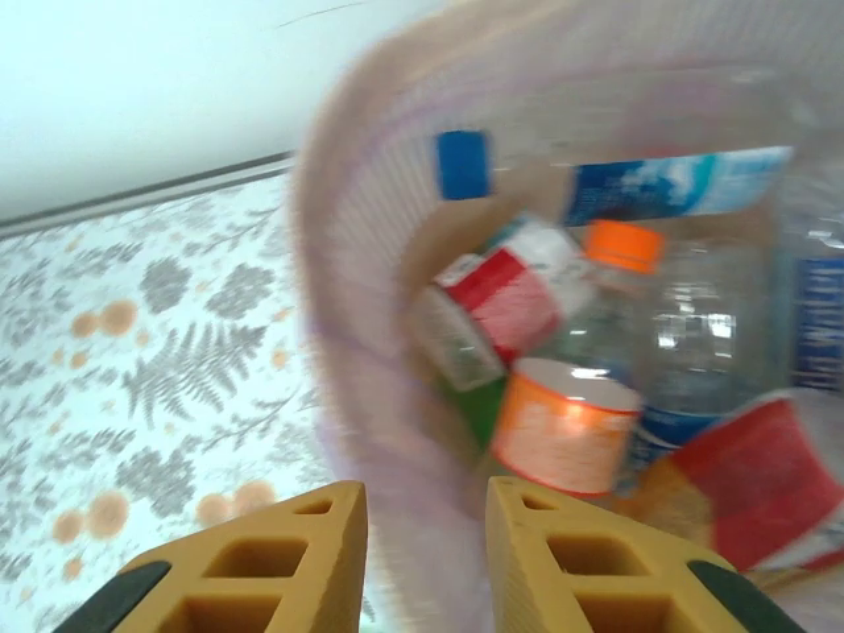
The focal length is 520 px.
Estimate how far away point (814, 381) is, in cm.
20.9
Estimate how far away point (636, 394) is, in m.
0.21
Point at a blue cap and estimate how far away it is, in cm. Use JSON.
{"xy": [463, 164], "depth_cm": 24.5}
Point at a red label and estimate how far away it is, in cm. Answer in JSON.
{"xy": [508, 294], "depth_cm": 25.3}
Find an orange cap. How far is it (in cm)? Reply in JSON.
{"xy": [621, 244], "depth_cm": 21.1}
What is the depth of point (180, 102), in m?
0.52
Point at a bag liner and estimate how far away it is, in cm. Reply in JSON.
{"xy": [322, 277], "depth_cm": 17.4}
